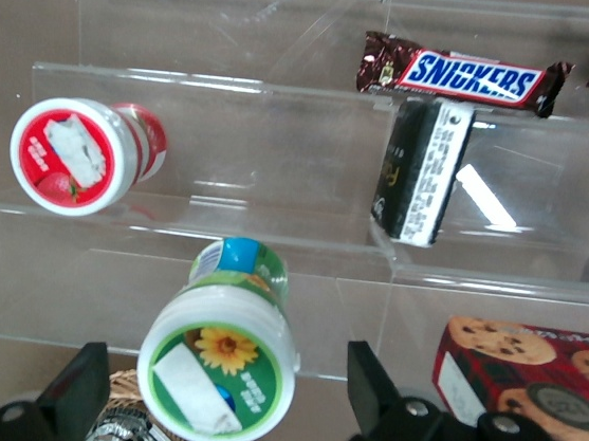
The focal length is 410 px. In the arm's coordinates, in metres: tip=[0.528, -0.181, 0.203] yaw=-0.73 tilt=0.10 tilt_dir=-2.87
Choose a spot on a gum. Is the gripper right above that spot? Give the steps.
Gum: pixel (221, 368)
Spot straight below the gripper: (229, 345)
Offset right in the picture ≈ -0.001 m
Offset up in the picture ≈ 0.002 m
Picture right, in the arm's axes = (cos(yaw), sin(yaw)) = (cos(-0.73), sin(-0.73)) = (0.745, -0.667)
Picture up, in the arm's axes = (-sin(yaw), cos(yaw)) = (0.667, 0.745)
Move = offset right × picture right + offset up × picture up = -0.001 × (0.745, -0.667) + 0.002 × (0.667, 0.745) = (0.001, 0.002) m
Target = tip + move = (0.528, -0.181) + (0.001, 0.002) = (0.529, -0.179) m
Length of the move = √(0.001² + 0.002²) = 0.002 m
Lined up (within 0.02 m)? 0.002 < 0.02, so yes
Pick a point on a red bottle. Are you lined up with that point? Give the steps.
Red bottle: pixel (80, 155)
Spot straight below the gripper: (229, 345)
Offset right in the picture ≈ -0.071 m
Offset up in the picture ≈ 0.069 m
Picture right, in the arm's axes = (cos(yaw), sin(yaw)) = (cos(-0.73), sin(-0.73)) = (0.745, -0.667)
Picture up, in the arm's axes = (-sin(yaw), cos(yaw)) = (0.667, 0.745)
Move = offset right × picture right + offset up × picture up = -0.071 × (0.745, -0.667) + 0.069 × (0.667, 0.745) = (-0.007, 0.099) m
Target = tip + move = (0.528, -0.181) + (-0.007, 0.099) = (0.521, -0.082) m
Length of the move = √((-0.007)² + 0.099²) = 0.099 m
Lined up (within 0.02 m)? 0.099 ≥ 0.02, so no
